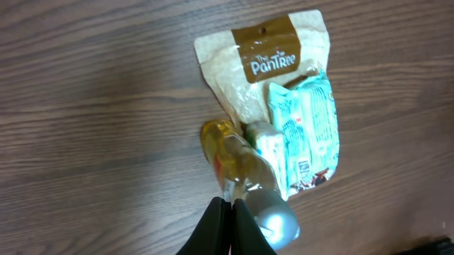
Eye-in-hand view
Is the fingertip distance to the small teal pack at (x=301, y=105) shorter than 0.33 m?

yes

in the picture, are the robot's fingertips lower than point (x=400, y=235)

no

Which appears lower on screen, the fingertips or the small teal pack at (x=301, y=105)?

the fingertips

